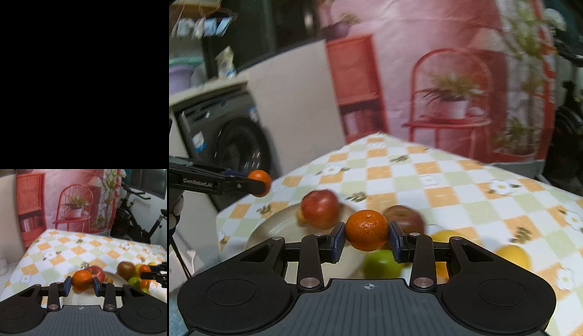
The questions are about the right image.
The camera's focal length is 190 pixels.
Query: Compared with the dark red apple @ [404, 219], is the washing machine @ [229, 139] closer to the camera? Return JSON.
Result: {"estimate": false}
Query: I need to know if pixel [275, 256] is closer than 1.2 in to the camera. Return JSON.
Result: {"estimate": false}
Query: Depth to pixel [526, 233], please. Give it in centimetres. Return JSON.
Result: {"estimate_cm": 21.2}
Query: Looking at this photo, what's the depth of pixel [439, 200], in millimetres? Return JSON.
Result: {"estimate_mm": 324}
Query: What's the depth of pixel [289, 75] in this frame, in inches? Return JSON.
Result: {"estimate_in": 40.3}
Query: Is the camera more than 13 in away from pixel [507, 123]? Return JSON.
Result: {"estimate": true}
